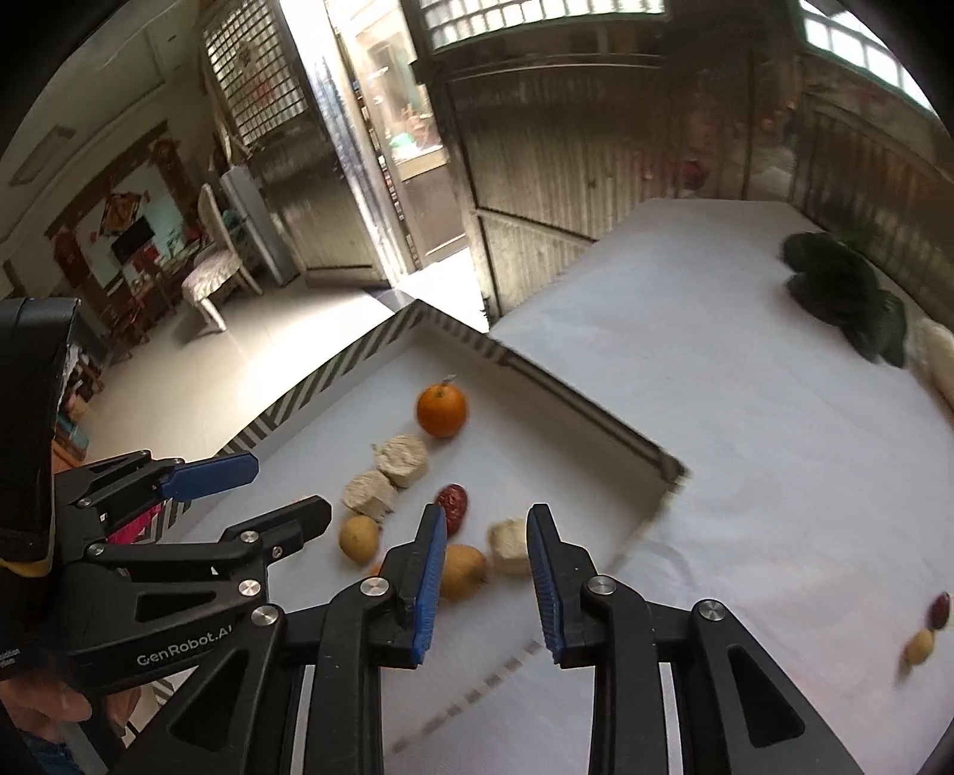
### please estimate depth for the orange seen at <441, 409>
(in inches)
8.3 inches

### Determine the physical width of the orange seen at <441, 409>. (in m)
0.032 metres

